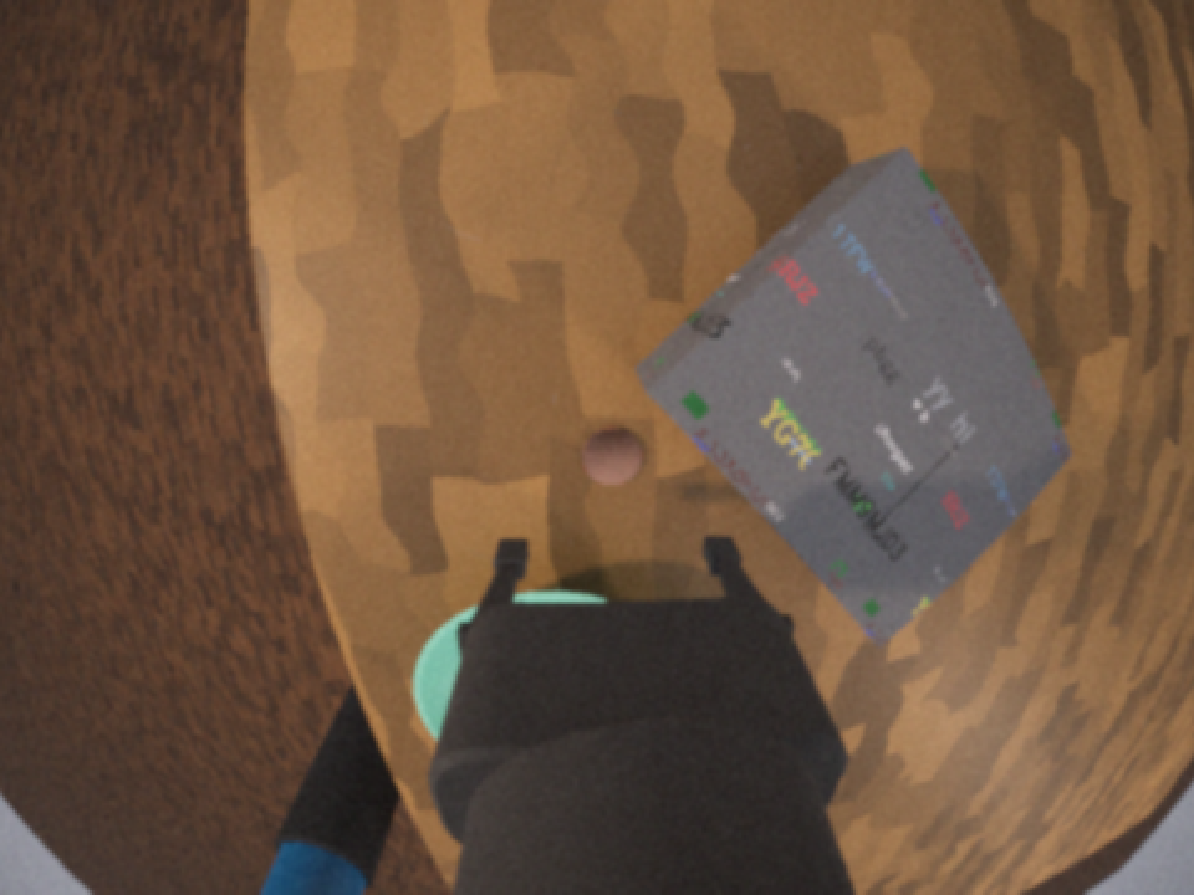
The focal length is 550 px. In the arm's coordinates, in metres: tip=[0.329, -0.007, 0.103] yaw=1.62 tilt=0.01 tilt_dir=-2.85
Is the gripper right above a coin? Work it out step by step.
Coin: at (613, 456)
Where the gripper would land: (610, 487)
Gap right in the picture ≈ 0.002 m
Gap up in the picture ≈ 0.015 m
Picture right, in the arm's axes = (cos(yaw), sin(yaw)) = (cos(1.62), sin(1.62)) = (-0.049, 0.999)
Picture up, in the arm's axes = (-sin(yaw), cos(yaw)) = (-0.999, -0.049)
Move = gap right · picture right + gap up · picture up = 0.002 · (-0.049, 0.999) + 0.015 · (-0.999, -0.049) = (-0.015, 0.001) m
Goal = tip + move = (0.329, -0.007) + (-0.015, 0.001) = (0.314, -0.006) m
Length of the move = √((-0.015)² + 0.001²) = 0.015 m
Lined up (within 0.02 m)? 0.015 < 0.02, so yes
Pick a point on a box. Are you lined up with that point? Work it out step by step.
Box: at (866, 394)
Where the gripper would land: (610, 487)
Gap right in the picture ≈ 0.090 m
Gap up in the picture ≈ 0.053 m
Picture right, in the arm's axes = (cos(yaw), sin(yaw)) = (cos(1.62), sin(1.62)) = (-0.049, 0.999)
Picture up, in the arm's axes = (-sin(yaw), cos(yaw)) = (-0.999, -0.049)
Move = gap right · picture right + gap up · picture up = 0.090 · (-0.049, 0.999) + 0.053 · (-0.999, -0.049) = (-0.057, 0.087) m
Goal = tip + move = (0.329, -0.007) + (-0.057, 0.087) = (0.272, 0.080) m
Length of the move = √((-0.057)² + 0.087²) = 0.104 m
Lined up (within 0.02 m)? 0.104 ≥ 0.02, so no
